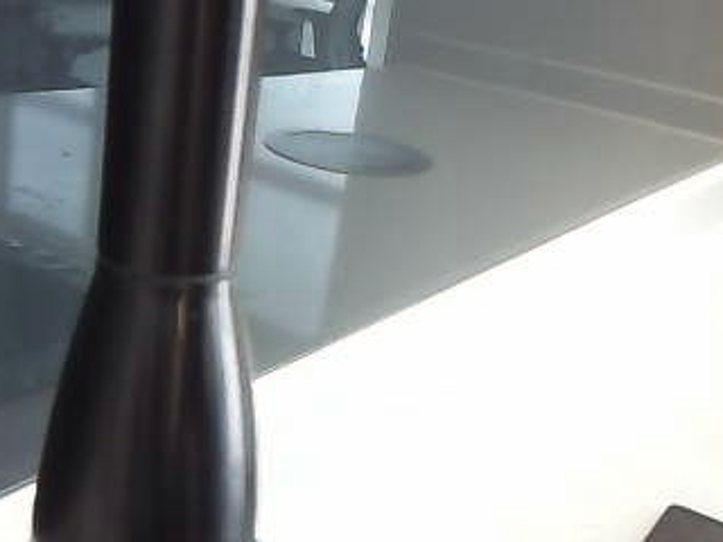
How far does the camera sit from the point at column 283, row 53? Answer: 34.4 cm
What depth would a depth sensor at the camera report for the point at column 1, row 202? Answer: 25.4 cm
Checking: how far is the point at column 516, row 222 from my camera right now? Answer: 55.7 cm
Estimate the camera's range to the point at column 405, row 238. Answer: 45.2 cm
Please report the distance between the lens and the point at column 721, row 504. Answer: 42.5 cm
